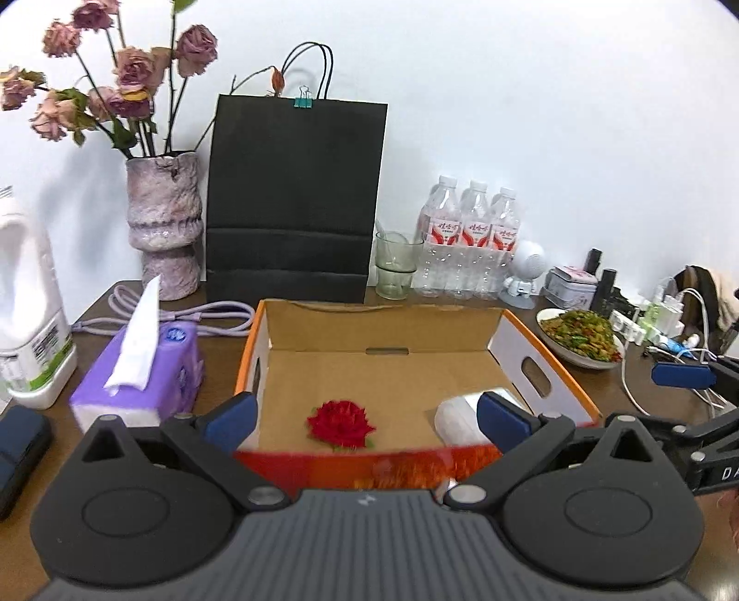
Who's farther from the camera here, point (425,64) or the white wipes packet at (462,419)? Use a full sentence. Depth comparison of point (425,64) and the white wipes packet at (462,419): the farther is point (425,64).
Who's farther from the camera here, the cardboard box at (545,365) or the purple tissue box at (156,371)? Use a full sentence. Depth comparison of the cardboard box at (545,365) and the purple tissue box at (156,371): the farther is the cardboard box.
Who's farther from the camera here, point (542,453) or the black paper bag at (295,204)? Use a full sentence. Depth comparison of point (542,453) and the black paper bag at (295,204): the farther is the black paper bag at (295,204).
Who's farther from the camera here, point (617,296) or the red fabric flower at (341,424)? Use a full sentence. Depth comparison of point (617,296) and the red fabric flower at (341,424): the farther is point (617,296).
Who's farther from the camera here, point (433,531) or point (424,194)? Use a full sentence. Depth comparison of point (433,531) and point (424,194): the farther is point (424,194).
